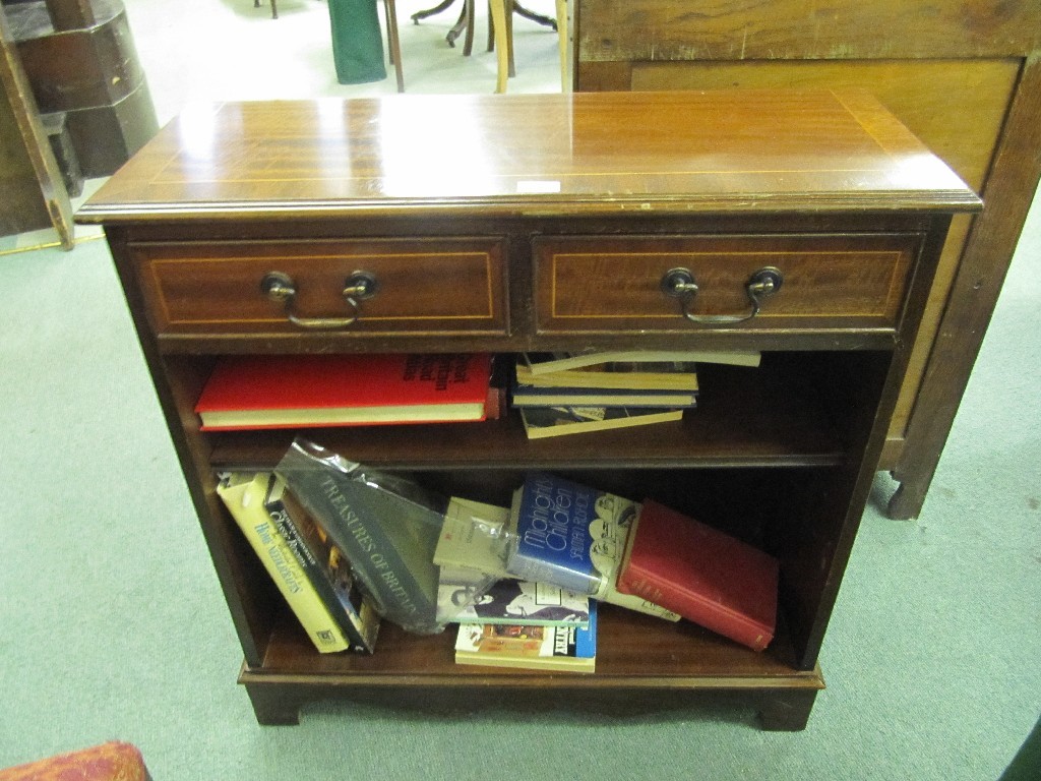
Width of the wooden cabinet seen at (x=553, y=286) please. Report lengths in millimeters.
710 millimeters
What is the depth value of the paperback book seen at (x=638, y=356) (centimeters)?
That's 124.7 centimeters.
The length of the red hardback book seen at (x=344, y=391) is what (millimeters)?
Estimated 288 millimeters.
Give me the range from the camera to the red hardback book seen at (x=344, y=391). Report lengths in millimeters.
It's roughly 1272 millimeters from the lens.
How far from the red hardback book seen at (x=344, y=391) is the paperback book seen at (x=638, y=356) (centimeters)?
That's roughly 29.6 centimeters.
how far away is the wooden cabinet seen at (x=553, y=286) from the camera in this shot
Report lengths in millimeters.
I'd say 1129 millimeters.
